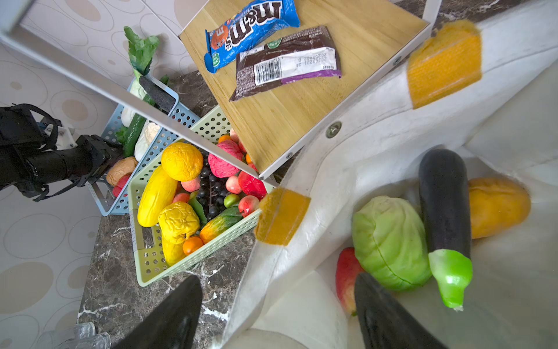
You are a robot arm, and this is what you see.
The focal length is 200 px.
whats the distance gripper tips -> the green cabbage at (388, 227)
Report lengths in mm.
around 164 mm

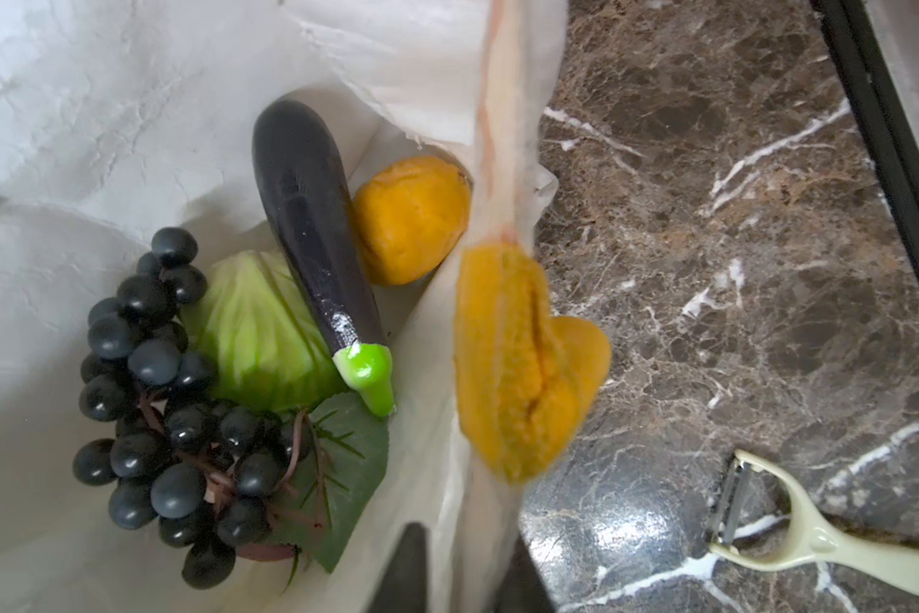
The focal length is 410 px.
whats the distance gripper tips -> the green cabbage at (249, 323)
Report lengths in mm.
around 151 mm

